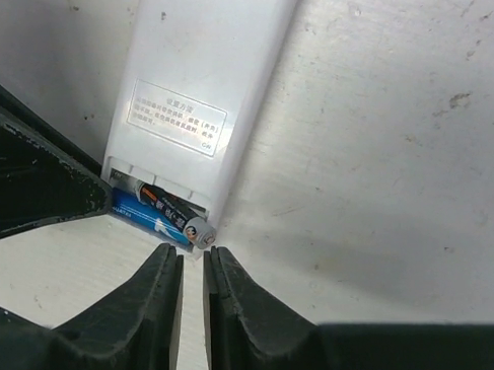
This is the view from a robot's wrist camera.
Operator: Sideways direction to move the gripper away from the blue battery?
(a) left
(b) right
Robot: b
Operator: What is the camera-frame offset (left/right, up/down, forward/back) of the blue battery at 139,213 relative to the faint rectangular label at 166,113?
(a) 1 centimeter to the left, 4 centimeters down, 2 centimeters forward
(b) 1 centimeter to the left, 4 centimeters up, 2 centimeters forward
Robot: a
